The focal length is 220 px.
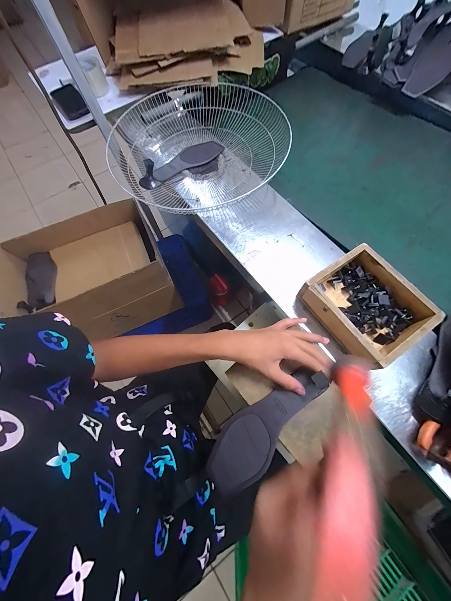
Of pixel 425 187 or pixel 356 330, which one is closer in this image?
pixel 356 330

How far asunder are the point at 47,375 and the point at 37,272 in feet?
2.170

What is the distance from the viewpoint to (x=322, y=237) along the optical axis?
0.487 metres

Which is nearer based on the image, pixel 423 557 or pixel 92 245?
pixel 423 557

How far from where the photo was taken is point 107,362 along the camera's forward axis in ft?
1.157

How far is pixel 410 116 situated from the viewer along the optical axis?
26.48 inches

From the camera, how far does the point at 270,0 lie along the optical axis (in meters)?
0.938

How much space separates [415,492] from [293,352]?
3.275 feet

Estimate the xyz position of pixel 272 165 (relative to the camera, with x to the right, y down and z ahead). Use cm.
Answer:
(11.8, -33.7, 55.0)

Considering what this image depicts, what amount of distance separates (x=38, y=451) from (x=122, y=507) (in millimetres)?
114

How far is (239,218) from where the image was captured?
1.729ft

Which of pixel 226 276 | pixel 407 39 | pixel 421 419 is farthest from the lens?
pixel 226 276

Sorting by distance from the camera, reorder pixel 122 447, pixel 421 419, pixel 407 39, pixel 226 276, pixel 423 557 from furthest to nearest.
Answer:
1. pixel 226 276
2. pixel 407 39
3. pixel 423 557
4. pixel 421 419
5. pixel 122 447

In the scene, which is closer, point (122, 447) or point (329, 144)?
point (122, 447)

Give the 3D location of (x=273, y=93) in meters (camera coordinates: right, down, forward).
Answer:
(0.173, -0.749, 0.799)

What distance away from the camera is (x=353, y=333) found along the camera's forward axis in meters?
0.362

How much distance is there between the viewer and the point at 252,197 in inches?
20.94

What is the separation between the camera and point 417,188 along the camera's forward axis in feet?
1.904

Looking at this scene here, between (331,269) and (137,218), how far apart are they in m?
0.691

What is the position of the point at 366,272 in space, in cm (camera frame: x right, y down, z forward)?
(27.6, -5.4, 43.3)

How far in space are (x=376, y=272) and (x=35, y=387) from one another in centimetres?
54.2

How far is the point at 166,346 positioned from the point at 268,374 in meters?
0.169

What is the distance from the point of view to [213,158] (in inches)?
22.85
